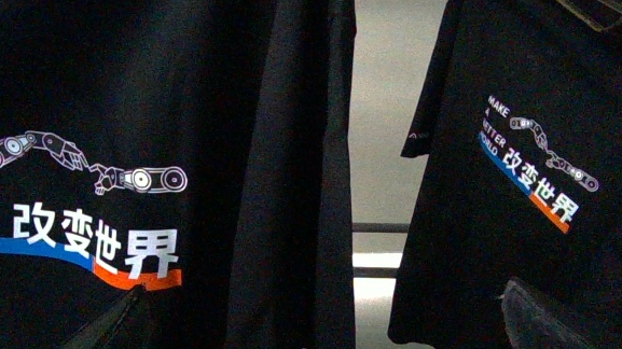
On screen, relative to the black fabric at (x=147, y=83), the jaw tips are lower.
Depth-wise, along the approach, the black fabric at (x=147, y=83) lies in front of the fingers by 16.3 cm.
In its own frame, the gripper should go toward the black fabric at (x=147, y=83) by 8.3 cm to the left and 0.4 cm up.
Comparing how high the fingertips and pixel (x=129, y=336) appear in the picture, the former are higher.
